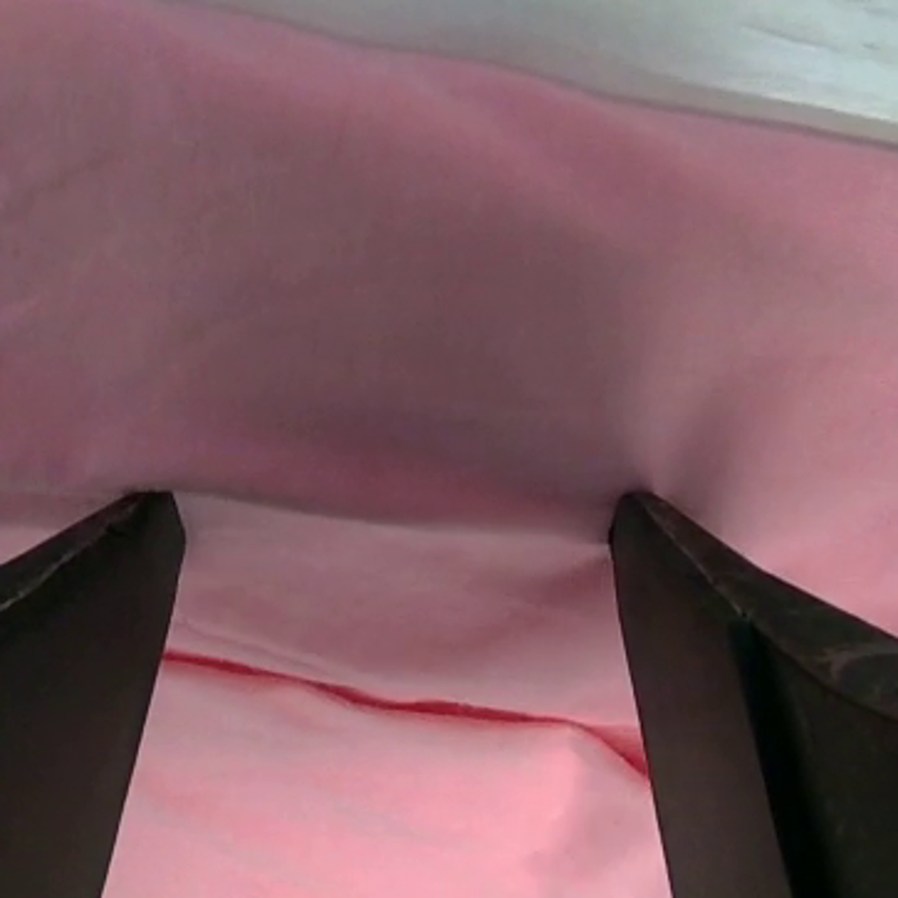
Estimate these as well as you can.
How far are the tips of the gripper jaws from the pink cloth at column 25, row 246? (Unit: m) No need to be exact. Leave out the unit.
0.06

